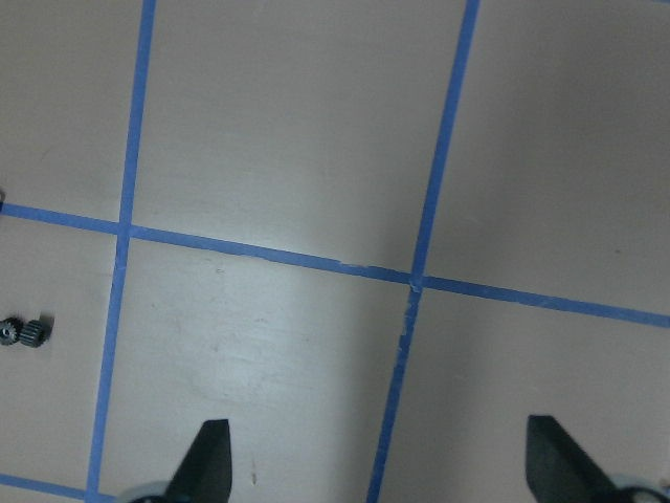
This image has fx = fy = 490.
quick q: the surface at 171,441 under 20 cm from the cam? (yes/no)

no

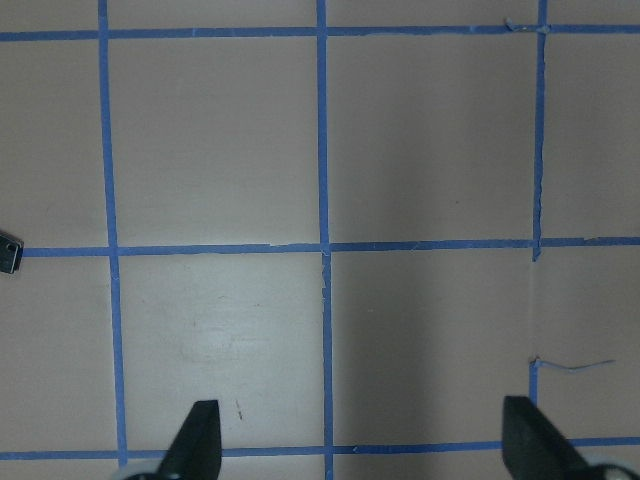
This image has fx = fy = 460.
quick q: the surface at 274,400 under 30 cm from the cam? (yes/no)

no

